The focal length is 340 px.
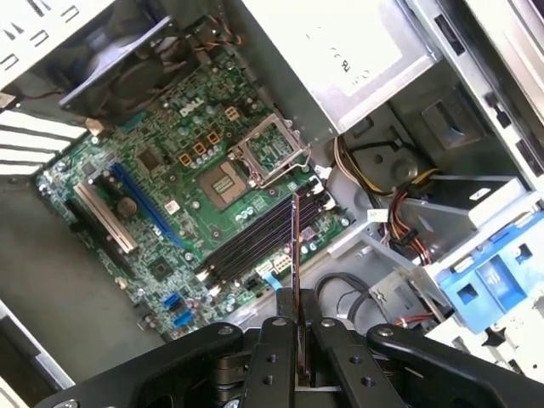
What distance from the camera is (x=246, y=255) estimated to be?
14.20 inches

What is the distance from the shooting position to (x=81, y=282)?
323mm

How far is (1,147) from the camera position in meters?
0.268

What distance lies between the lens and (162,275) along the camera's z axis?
1.202 feet

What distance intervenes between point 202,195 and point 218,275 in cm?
8.7

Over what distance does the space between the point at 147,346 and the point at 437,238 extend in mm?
306

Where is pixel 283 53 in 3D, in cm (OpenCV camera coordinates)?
(0.7, -9.6, 20.8)

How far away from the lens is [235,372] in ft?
0.342

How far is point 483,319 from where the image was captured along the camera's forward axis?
21.8 cm

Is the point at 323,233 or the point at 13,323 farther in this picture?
the point at 323,233

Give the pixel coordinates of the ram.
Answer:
(295, 246)

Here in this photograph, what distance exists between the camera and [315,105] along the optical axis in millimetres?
219

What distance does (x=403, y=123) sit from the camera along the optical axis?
0.362 meters

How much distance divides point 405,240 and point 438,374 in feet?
0.885

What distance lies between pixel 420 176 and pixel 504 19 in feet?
0.631

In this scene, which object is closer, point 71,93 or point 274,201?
point 71,93

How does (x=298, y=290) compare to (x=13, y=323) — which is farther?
(x=13, y=323)

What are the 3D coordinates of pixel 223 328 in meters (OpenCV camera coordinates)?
(-0.016, 0.040, 0.111)
